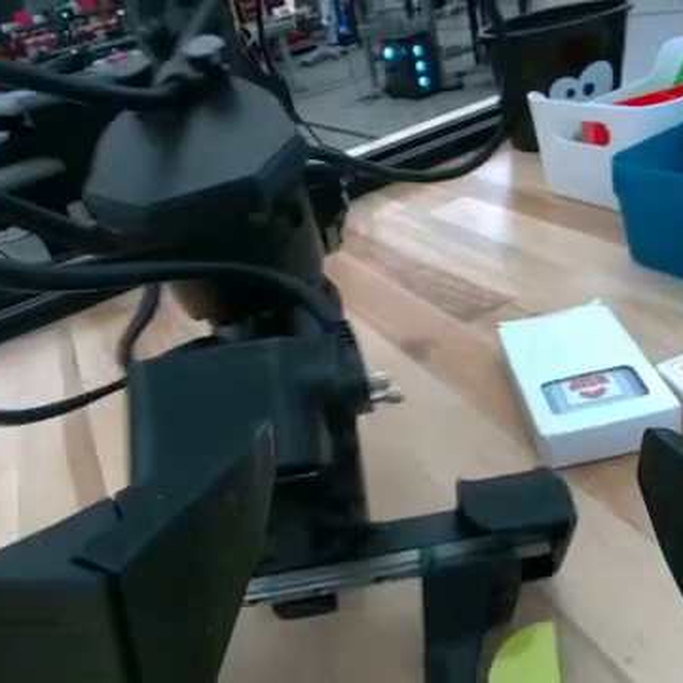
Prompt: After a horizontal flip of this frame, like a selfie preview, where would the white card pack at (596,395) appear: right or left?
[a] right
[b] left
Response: b

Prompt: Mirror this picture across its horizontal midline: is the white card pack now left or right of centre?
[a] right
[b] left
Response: a

